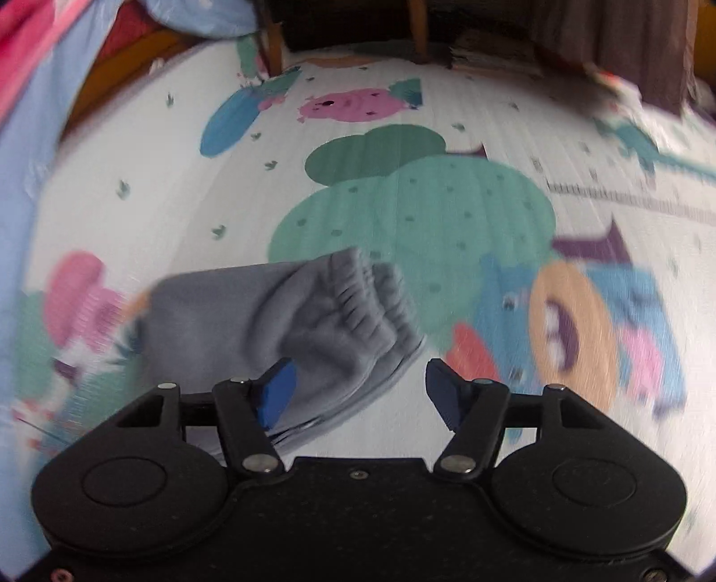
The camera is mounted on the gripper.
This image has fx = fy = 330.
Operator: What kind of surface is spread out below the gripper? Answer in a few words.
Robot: A white mat with cartoon pictures
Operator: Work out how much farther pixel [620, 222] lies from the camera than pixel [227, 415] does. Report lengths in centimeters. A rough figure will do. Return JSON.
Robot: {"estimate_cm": 26}
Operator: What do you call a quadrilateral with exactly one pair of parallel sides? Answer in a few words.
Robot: A trapezoid (trapezium in British English)
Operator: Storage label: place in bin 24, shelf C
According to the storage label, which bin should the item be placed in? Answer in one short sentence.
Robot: The item should be placed in bin 24.
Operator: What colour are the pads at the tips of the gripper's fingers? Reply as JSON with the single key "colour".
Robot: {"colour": "blue"}
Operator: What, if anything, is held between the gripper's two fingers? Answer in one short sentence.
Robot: The gripper isn't holding anything between its fingers.
